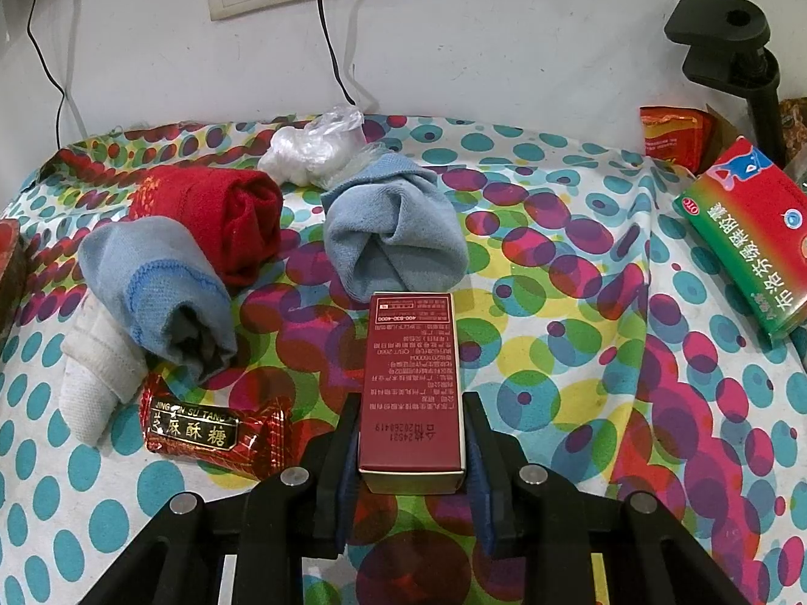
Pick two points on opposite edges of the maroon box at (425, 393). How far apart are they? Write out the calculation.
True size: about 2.7 cm
Edges: (363, 393), (460, 393)
Size in pixels = 460 - 363 = 97 px
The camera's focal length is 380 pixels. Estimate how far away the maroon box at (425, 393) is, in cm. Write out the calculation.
Depth = focal length * true size / size in pixels = 380 * 2.7 / 97 = 10.6 cm
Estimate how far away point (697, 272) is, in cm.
17.2
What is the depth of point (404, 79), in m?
0.255
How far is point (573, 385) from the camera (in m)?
0.133
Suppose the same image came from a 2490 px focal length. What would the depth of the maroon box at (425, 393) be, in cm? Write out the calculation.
Depth = focal length * true size / size in pixels = 2490 * 2.7 / 97 = 69.3 cm
